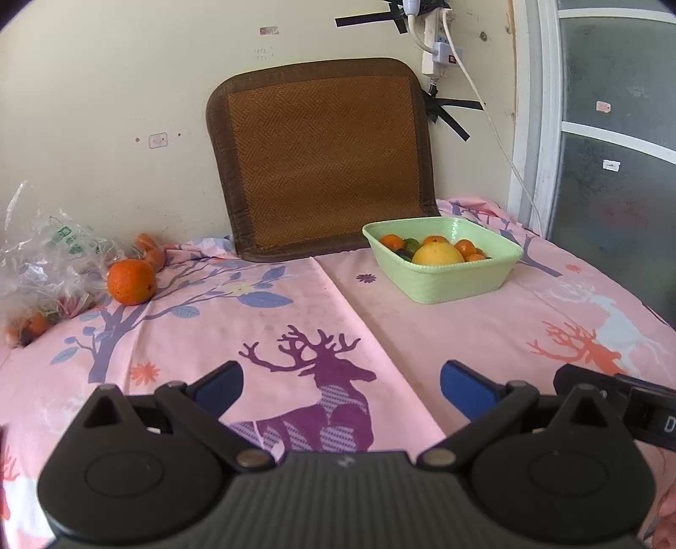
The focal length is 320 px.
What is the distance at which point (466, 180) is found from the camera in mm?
639

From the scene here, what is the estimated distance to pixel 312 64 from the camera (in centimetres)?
43.1

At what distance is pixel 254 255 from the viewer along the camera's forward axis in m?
0.49

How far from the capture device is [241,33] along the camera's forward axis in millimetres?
372

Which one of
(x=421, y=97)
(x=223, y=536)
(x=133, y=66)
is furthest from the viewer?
(x=421, y=97)

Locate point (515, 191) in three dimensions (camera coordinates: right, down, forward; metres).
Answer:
(0.419, -0.243, 0.670)

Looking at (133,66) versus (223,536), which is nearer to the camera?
(223,536)

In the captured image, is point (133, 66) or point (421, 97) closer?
point (133, 66)

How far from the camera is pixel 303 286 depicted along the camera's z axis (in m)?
0.39

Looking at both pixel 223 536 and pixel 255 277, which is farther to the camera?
pixel 255 277

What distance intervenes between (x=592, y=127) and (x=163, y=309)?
80.4 centimetres

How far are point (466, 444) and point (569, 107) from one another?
729 millimetres

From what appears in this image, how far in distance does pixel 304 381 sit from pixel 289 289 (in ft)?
0.53

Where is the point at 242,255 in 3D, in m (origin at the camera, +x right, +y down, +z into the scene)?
(-0.172, -0.058, 0.502)

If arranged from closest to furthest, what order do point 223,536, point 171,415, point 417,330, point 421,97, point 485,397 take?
point 223,536 < point 171,415 < point 485,397 < point 417,330 < point 421,97

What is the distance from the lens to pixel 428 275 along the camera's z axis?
1.026 ft

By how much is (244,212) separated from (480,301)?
1.328 ft

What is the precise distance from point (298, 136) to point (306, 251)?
199mm

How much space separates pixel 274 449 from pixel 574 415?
184mm

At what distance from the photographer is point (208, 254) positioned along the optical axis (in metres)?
0.50

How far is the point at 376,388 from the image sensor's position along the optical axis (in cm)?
24.1

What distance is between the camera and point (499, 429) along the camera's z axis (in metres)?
0.07

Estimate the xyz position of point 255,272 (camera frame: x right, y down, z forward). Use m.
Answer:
(-0.130, -0.026, 0.440)
